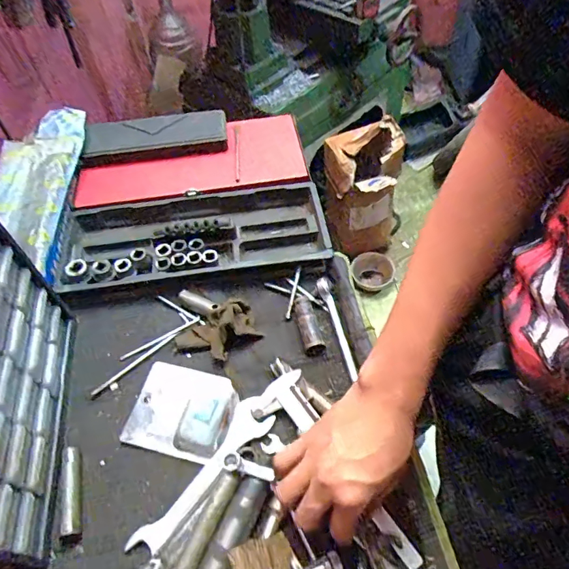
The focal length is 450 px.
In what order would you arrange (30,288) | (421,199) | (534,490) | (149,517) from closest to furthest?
1. (534,490)
2. (149,517)
3. (30,288)
4. (421,199)

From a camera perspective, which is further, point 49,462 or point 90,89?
point 90,89

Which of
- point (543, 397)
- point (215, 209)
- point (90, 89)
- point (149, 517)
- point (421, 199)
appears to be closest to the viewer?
point (543, 397)

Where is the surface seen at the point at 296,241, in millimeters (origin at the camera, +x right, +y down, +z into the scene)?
(18, -65, 671)

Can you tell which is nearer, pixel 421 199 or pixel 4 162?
pixel 4 162

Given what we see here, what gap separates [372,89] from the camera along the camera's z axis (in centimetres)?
144.4

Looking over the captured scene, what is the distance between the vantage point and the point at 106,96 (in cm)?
126.7

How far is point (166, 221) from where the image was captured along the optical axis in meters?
0.717

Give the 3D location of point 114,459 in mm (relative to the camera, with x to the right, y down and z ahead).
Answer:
(-191, 196, 506)

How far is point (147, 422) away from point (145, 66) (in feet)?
5.805

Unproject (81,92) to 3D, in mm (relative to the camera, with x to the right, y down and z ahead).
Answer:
(-545, -514, 1210)

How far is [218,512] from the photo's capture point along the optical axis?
0.448 metres

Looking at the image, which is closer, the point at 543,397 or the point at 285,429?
the point at 543,397

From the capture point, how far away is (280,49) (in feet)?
4.111

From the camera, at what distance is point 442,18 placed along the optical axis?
1.983 metres

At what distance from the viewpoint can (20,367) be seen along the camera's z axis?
471 mm

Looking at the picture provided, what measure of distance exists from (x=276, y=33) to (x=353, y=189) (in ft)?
1.554

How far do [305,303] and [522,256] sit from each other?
31.3cm

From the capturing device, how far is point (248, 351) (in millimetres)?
570

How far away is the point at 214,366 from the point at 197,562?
21.0 centimetres

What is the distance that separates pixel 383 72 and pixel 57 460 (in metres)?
1.383

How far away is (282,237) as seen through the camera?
2.227ft

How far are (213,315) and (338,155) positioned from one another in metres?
0.849
